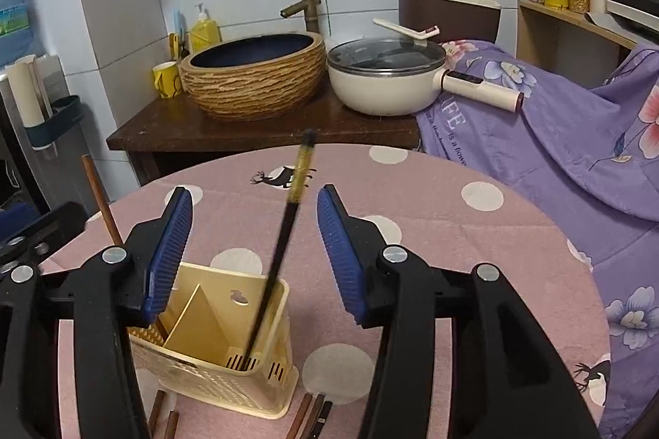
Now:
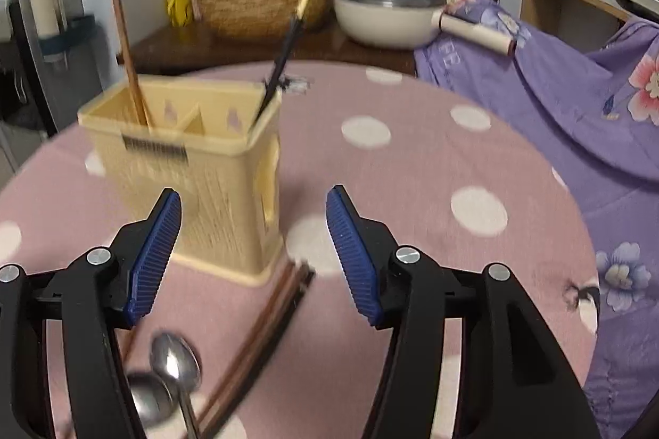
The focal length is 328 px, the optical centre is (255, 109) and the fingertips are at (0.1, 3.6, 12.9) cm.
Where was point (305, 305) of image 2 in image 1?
[325, 433]
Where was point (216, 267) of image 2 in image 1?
[236, 404]
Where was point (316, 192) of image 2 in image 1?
[328, 316]
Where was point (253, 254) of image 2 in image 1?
[271, 384]
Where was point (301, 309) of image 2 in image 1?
[321, 437]
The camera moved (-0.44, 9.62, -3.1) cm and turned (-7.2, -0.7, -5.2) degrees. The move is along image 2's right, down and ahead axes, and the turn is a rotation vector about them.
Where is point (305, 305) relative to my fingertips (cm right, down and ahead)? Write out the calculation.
In image 1: (325, 433)
Lens distortion: too large to triangulate
Estimated depth ~ 23.1 cm
Right of the camera ~ 4.1 cm
Down from the camera ~ 16.1 cm
Offset = (right, down, depth) - fingertips = (4.1, 16.1, 23.1) - (0.1, 3.6, 12.9) = (4.0, 12.5, 10.2) cm
Would closing now pinch that exact spot? no
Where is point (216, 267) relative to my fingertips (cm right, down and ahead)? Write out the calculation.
In image 1: (236, 404)
Lens distortion: too large to triangulate
Estimated depth ~ 26.5 cm
Right of the camera ~ -3.4 cm
Down from the camera ~ 14.0 cm
Offset = (right, down, depth) - fingertips = (-3.4, 14.0, 26.5) - (0.1, 3.6, 12.9) = (-3.5, 10.4, 13.6) cm
Would closing now pinch that exact spot? no
